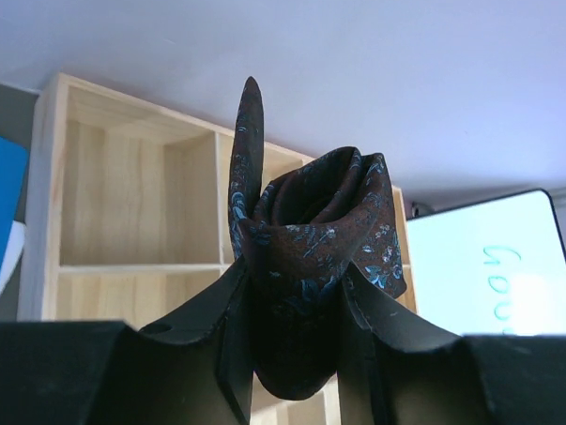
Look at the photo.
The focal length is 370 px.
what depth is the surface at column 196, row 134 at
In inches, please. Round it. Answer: approx. 11 inches
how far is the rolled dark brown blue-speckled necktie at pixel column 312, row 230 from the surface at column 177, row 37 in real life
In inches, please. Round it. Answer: approx. 6 inches
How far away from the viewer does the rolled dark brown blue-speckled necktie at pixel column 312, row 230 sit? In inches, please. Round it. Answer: approx. 4 inches
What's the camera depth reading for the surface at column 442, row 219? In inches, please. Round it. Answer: approx. 22 inches
